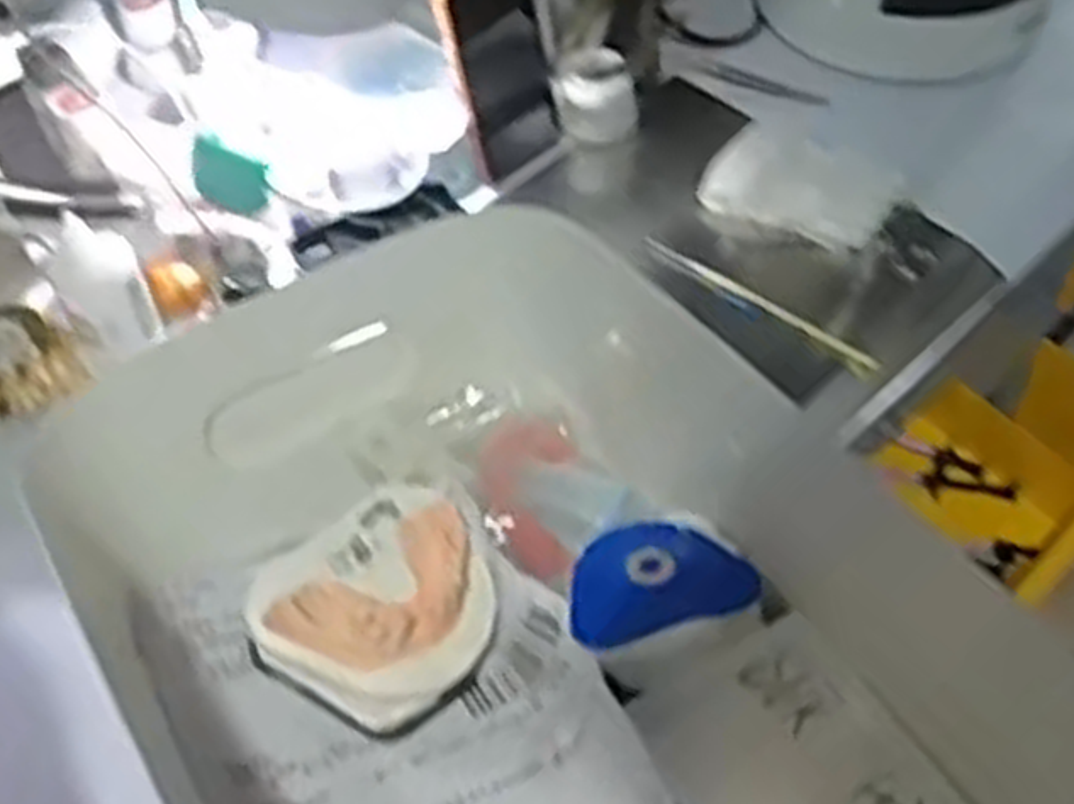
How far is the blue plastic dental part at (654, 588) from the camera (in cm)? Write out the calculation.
Opposite edges: (569, 627), (757, 569)
True size ≈ 6.7 cm
Size in pixels = √((757 − 569)² + (627 − 569)²) = 197 px
Focal length ≈ 1340 px
Depth = focal length × true size ÷ size in pixels = 1340 × 6.7 ÷ 197 = 45.6 cm
